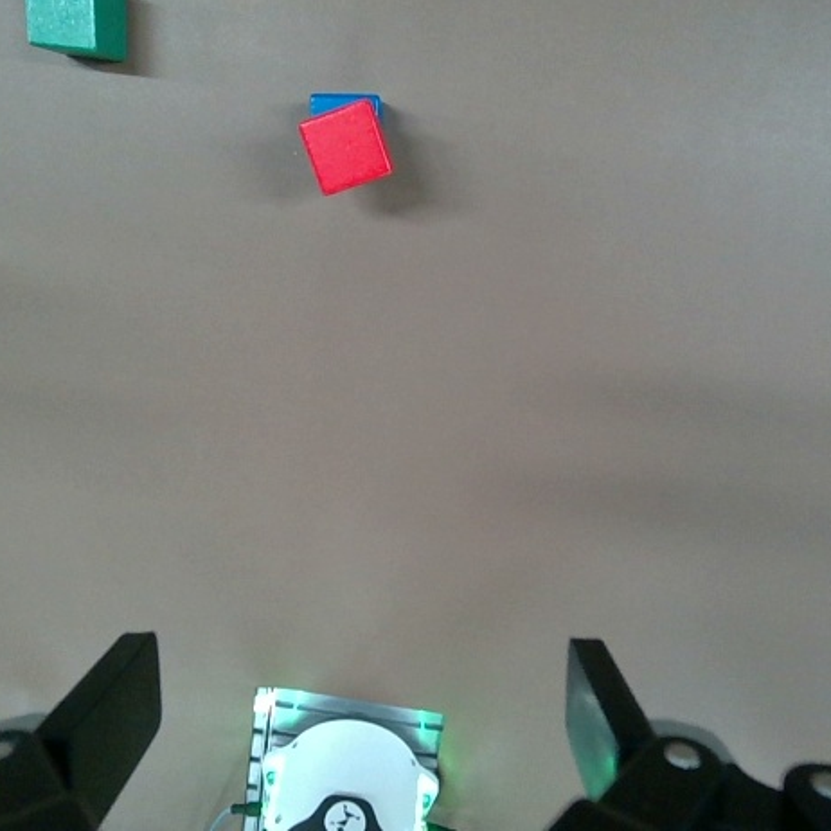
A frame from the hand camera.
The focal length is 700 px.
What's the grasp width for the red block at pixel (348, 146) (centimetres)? 5.1 cm
